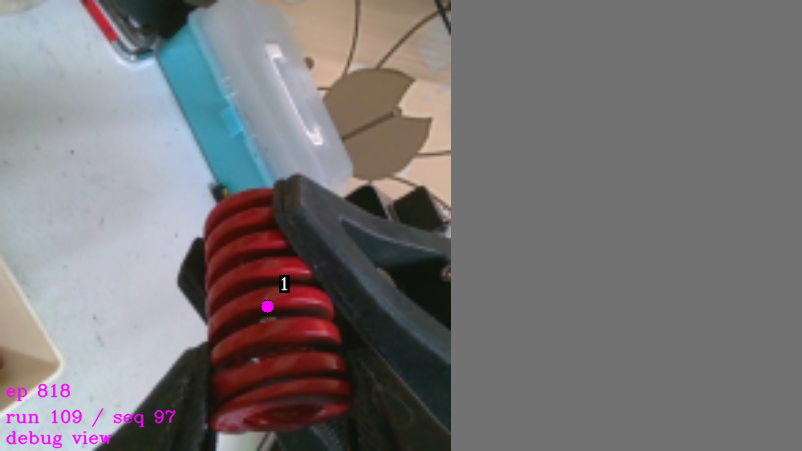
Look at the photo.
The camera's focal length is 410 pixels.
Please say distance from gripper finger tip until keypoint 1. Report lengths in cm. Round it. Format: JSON {"result_cm": 2}
